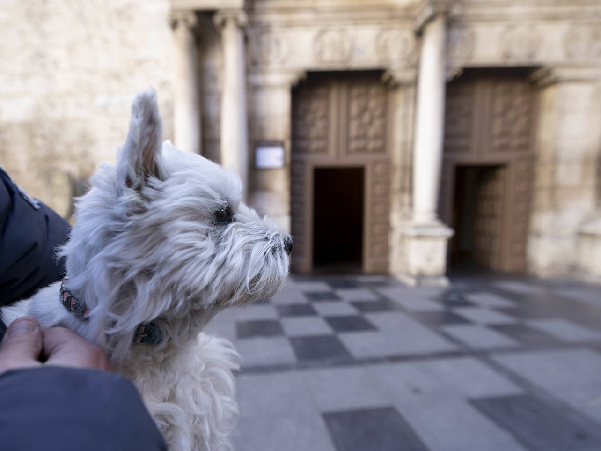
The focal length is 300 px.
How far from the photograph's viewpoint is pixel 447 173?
22.1 feet

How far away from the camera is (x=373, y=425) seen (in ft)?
6.98

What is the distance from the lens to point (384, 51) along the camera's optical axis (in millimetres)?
6209

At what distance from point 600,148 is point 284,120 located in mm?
6630

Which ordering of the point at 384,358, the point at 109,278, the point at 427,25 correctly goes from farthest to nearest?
the point at 427,25 > the point at 384,358 > the point at 109,278

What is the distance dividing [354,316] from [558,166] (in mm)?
5870

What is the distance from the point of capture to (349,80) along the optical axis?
259 inches

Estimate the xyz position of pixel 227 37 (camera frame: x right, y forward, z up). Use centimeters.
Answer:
(-134, 549, 340)

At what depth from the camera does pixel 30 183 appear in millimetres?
6301

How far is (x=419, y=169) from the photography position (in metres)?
6.04

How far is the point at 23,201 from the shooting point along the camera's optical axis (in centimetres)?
109

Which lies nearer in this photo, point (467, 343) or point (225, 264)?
point (225, 264)

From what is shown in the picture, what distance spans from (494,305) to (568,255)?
343cm

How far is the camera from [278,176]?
6.41 meters

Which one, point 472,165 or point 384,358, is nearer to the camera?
point 384,358

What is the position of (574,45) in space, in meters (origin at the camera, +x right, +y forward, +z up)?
(5.46, 6.24, 3.59)

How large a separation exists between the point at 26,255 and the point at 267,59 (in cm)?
616

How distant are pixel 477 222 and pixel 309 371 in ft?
23.0

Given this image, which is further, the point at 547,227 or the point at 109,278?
the point at 547,227

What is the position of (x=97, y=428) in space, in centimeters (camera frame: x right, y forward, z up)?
(-32, 47, -32)

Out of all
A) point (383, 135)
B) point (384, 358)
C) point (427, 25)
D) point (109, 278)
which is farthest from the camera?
point (383, 135)

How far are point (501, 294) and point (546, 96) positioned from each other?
4.48m

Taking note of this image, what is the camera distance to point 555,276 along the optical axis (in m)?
6.72
